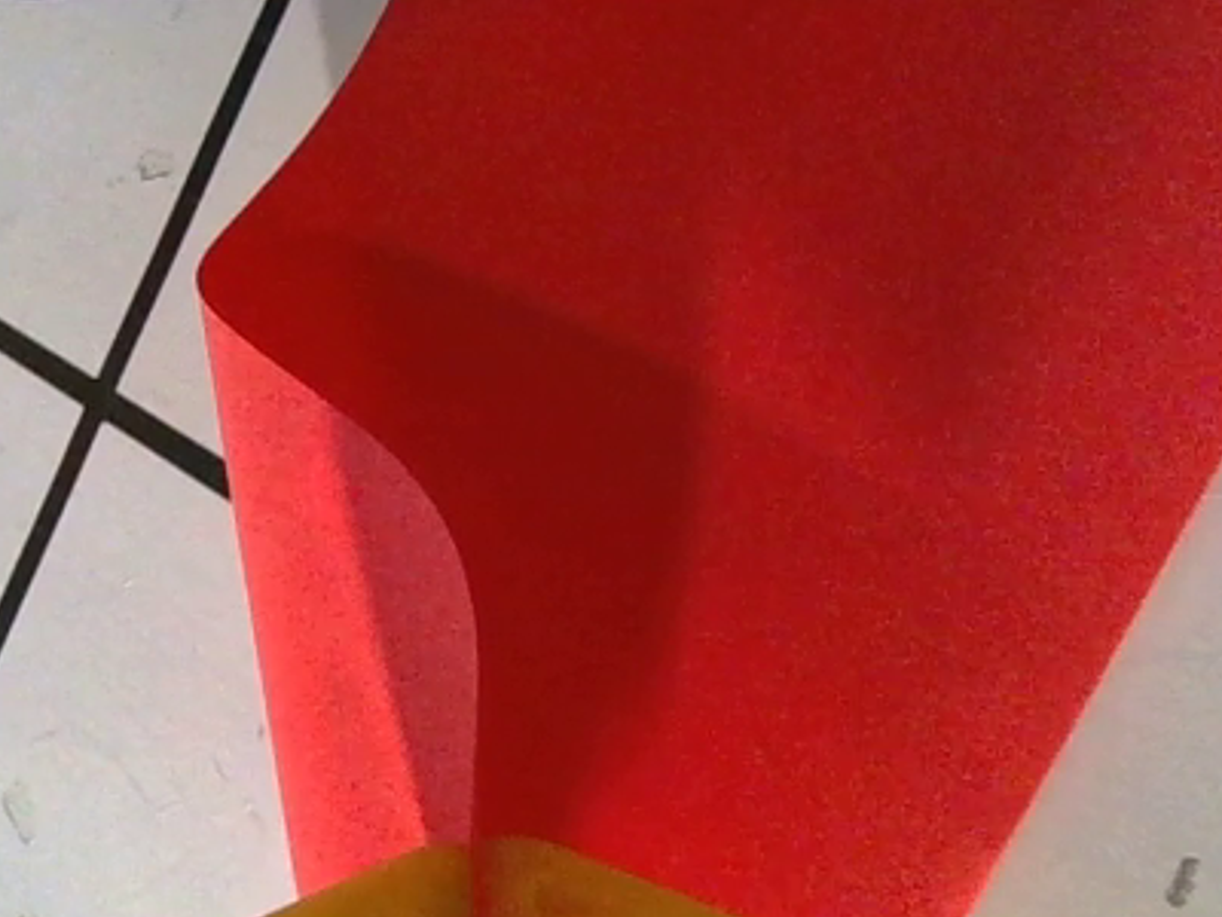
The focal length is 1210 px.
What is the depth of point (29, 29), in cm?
17.3
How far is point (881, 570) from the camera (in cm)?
10.4
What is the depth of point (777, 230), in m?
0.112
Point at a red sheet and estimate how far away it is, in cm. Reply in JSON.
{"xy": [743, 356], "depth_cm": 11.3}
